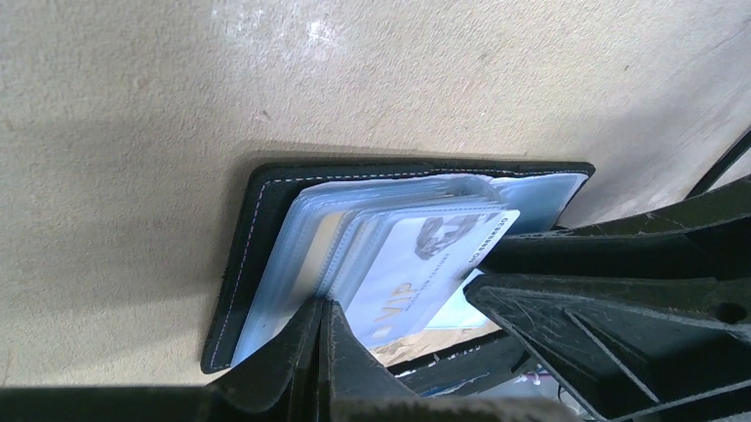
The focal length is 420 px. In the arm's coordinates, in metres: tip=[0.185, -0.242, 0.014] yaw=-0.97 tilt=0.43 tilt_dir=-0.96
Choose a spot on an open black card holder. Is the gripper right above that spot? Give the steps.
Open black card holder: at (241, 283)
Going straight down, the gripper lands at: (308, 280)
Error right in the picture: about -0.023 m
Error up in the picture: about 0.024 m
Picture right, in the arm's axes = (cos(yaw), sin(yaw)) = (cos(-0.97), sin(-0.97)) = (0.565, -0.825)
Picture up, in the arm's axes = (-sin(yaw), cos(yaw)) = (0.825, 0.565)
Move = error right * picture right + error up * picture up = -0.023 * (0.565, -0.825) + 0.024 * (0.825, 0.565) = (0.007, 0.033) m
New position = tip + move = (0.185, -0.242) + (0.007, 0.033) = (0.192, -0.209) m
Distance to move = sqrt(0.007^2 + 0.033^2) = 0.034 m
Lined up (within 0.02 m)? 0.034 >= 0.02, so no
